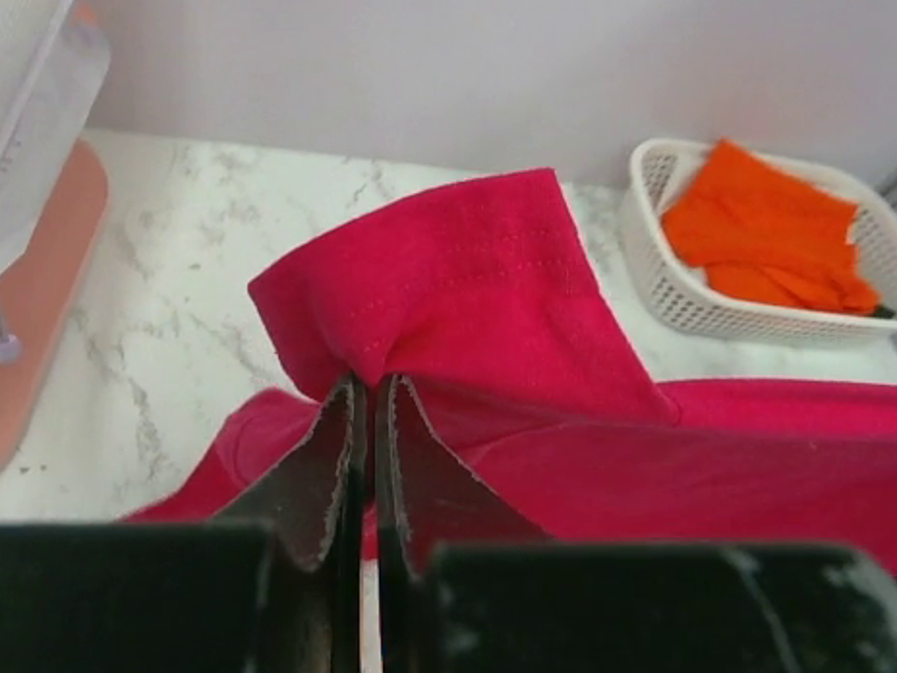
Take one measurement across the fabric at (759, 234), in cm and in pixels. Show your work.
Real size ≈ 24.0 cm
Edges: (681, 196), (877, 292)
Size in pixels = √((877 − 681)² + (292 − 196)²) = 218 px
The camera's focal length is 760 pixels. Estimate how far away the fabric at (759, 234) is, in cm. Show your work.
Distance = focal length × real size ÷ size in pixels = 760 × 24.0 ÷ 218 = 83.7 cm
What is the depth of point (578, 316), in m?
0.156
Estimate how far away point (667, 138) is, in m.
0.872
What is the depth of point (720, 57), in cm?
78.3
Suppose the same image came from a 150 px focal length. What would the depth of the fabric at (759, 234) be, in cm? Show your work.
Distance = focal length × real size ÷ size in pixels = 150 × 24.0 ÷ 218 = 16.5 cm
